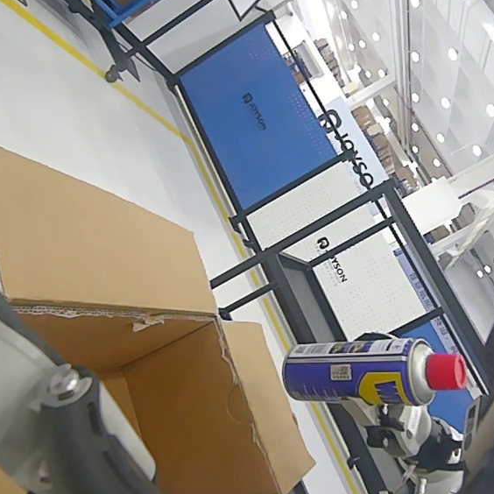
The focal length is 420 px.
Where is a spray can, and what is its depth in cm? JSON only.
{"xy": [399, 370], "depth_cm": 39.1}
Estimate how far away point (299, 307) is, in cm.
103.3
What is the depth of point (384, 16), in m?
5.115
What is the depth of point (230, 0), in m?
2.863
